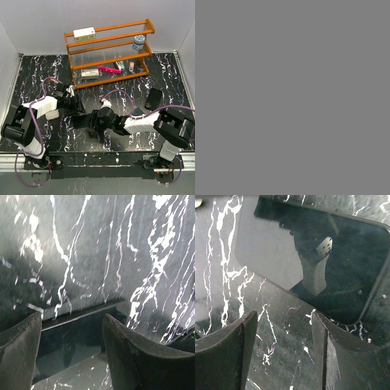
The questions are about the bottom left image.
Operator: Is the phone @ (71, 337) less than 2 centimetres from the gripper's fingertips? Reply YES or NO.
Robot: NO
